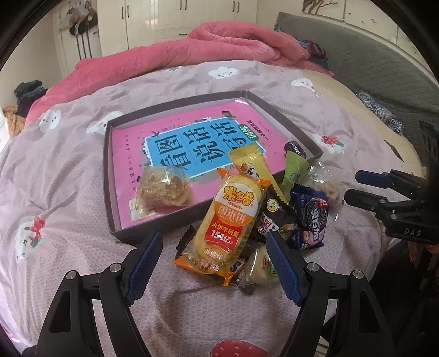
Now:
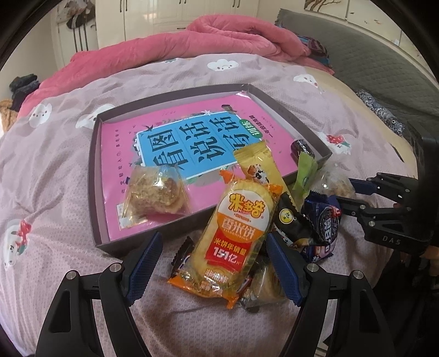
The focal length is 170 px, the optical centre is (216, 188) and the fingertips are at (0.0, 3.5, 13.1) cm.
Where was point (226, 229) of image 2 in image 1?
[221, 215]
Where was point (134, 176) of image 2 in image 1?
[144, 175]
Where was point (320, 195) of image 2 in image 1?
[306, 188]
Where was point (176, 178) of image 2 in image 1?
[181, 177]
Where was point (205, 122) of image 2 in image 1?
[206, 128]
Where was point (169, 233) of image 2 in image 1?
[175, 222]
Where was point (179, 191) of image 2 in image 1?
[183, 187]
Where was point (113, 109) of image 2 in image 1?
[122, 116]
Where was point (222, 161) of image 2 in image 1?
[221, 162]
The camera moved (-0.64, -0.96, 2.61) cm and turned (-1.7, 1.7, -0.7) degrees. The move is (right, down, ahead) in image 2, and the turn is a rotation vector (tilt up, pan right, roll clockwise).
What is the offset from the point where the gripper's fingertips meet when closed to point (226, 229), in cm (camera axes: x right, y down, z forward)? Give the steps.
Same point in image 1: (221, 215)
Lens distortion: small
Corrected for the turn = (221, 215) rotated by (1.7, -1.7, 0.7) degrees = (216, 210)
Disparity in y = 210 - 229 = -19 px
Pixels from centre = 210 - 188 = 22 px
Depth = (focal length * move down - pixels from centre * move ahead) / disparity = (170 * (-0.96) - 22 * 2.61) / (-19) = (-163.2 - 57.42) / (-19) = -220.62 / (-19) = 11.6 cm
Right of the camera = (x - centre x) * depth / focal length = (226 - 216) * 11.6 / 170 = 0.7 cm
Down from the camera = (y - centre y) * depth / focal length = (229 - 188) * 11.6 / 170 = 2.8 cm
Offset = (right, down, depth) - fingertips = (0.7, 2.8, 11.6) - (0.0, 3.5, 13.1) = (0.7, -0.7, -1.5) cm
Between the fingers? yes
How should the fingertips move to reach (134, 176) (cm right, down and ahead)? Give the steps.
Same point in image 1: (144, 175)
Lens distortion: small
Corrected for the turn = (144, 175) rotated by (1.7, -1.7, 0.7) degrees = (138, 169)
Disparity in y = 169 - 176 = -7 px, too small to triangulate
Depth: about 15.4 cm
Right of the camera: about -8.1 cm
Down from the camera: about -1.2 cm
Offset = (right, down, depth) - fingertips = (-8.1, -1.2, 15.4) - (0.0, 3.5, 13.1) = (-8.1, -4.7, 2.3) cm
Between the fingers? no
